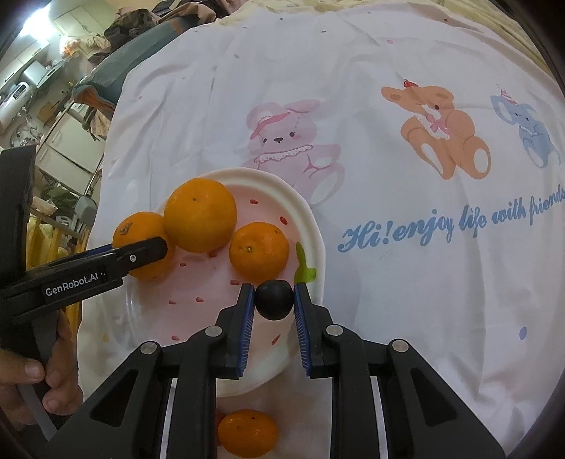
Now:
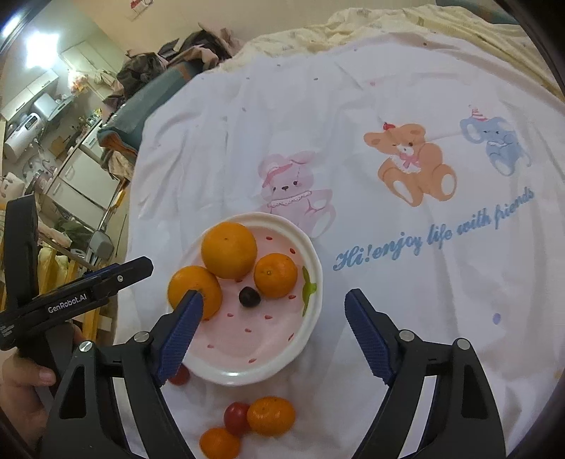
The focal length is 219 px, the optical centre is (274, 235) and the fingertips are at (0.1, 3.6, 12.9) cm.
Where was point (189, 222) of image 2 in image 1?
[161, 179]
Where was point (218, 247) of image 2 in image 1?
[184, 210]
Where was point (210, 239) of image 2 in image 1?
[176, 199]
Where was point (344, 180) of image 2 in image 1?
[356, 136]
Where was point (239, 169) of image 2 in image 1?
[224, 118]
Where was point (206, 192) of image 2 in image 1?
[184, 145]
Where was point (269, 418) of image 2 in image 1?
[246, 437]
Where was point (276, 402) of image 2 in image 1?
[255, 419]
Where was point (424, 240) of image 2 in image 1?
[456, 225]
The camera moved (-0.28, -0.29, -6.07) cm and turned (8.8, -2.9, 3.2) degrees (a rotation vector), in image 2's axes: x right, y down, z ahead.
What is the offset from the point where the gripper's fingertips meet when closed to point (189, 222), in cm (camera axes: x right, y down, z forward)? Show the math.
Same point in image 1: (161, 179)
Lens distortion: too large to triangulate
Depth by eye ≈ 32.2 cm
Right of the camera ≈ -13.3 cm
Down from the camera ≈ -2.0 cm
Offset = (right, down, depth) − fingertips = (-13.3, -2.0, 32.2) − (0.1, 3.6, 12.9) = (-13.4, -5.6, 19.3) cm
If I closed now, would that point be between the fingertips? no
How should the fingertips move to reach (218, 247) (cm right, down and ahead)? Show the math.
Same point in image 1: (184, 210)
Lens distortion: too large to triangulate
Depth by eye ≈ 22.5 cm
Right of the camera ≈ -5.9 cm
Down from the camera ≈ 1.3 cm
Offset = (right, down, depth) − fingertips = (-5.9, 1.3, 22.5) − (0.1, 3.6, 12.9) = (-6.0, -2.3, 9.6) cm
If I closed now, would that point be between the fingertips? no
